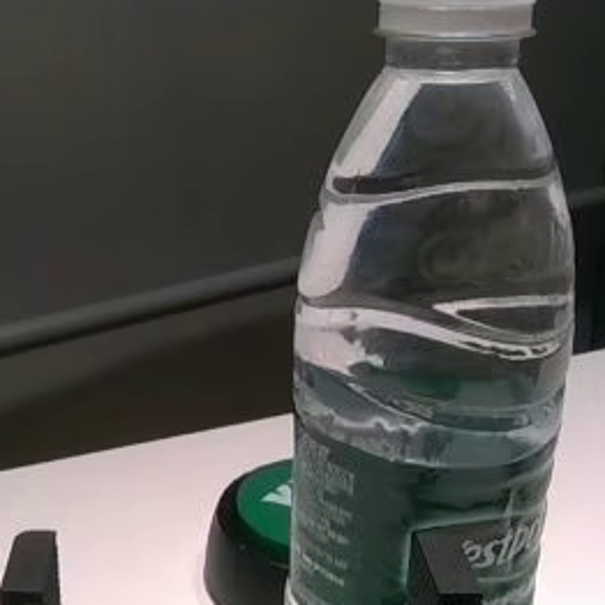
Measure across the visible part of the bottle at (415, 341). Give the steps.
Real size ≈ 6.2 cm
Edge pixels: (297, 337), (570, 347)
Size in the image = √((570 − 297)² + (347 − 337)²) = 273 px
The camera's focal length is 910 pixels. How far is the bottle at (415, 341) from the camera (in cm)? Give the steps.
Distance = focal length × real size / size in the image = 910 × 6.2 / 273 = 20.7 cm
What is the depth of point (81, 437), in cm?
98.5
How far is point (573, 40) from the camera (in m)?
1.117
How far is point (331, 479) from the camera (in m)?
0.221
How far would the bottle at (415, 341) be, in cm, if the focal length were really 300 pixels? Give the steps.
Distance = focal length × real size / size in the image = 300 × 6.2 / 273 = 6.8 cm
